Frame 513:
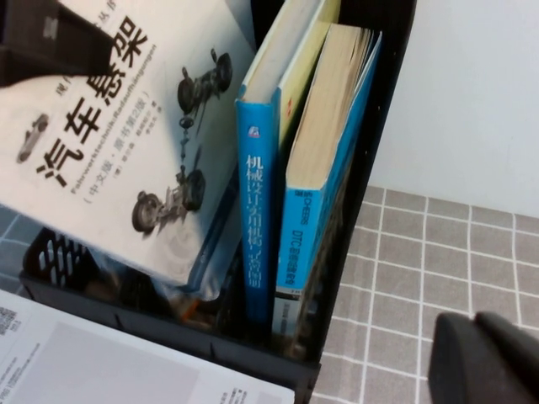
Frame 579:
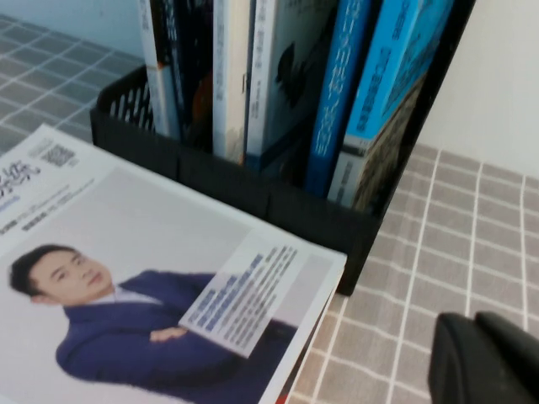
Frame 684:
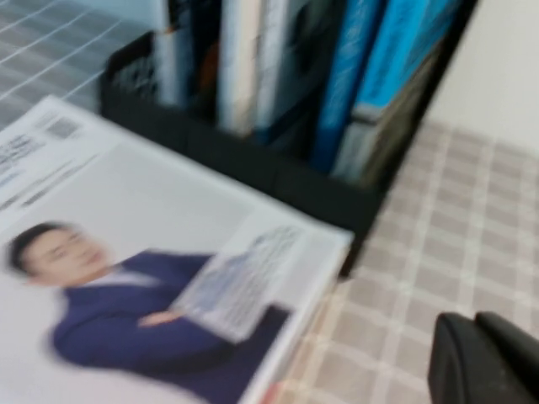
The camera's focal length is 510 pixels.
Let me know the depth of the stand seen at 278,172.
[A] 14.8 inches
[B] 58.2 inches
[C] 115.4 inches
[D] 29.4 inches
A
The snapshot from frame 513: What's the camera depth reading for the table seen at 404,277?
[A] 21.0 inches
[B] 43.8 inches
A
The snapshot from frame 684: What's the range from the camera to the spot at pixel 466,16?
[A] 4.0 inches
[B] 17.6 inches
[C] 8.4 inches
B
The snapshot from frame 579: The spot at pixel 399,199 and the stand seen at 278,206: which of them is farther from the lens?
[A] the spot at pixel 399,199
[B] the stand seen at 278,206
A
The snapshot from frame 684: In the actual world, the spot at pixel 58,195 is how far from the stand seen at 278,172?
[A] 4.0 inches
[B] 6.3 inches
B
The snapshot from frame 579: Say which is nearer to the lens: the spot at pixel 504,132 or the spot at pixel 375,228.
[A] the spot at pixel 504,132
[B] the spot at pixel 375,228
B
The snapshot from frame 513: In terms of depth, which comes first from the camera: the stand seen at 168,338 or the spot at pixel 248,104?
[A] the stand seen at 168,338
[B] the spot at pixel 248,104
B
